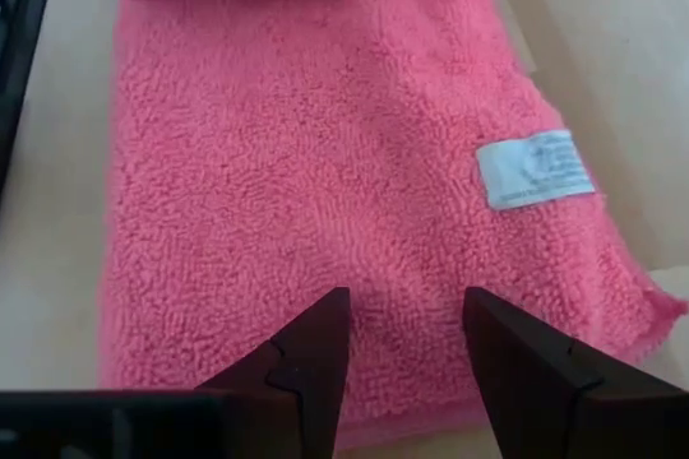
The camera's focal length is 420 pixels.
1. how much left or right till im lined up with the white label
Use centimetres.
3.3 cm to the right.
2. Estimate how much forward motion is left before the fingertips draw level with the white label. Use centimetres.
Looks like 1.7 cm.
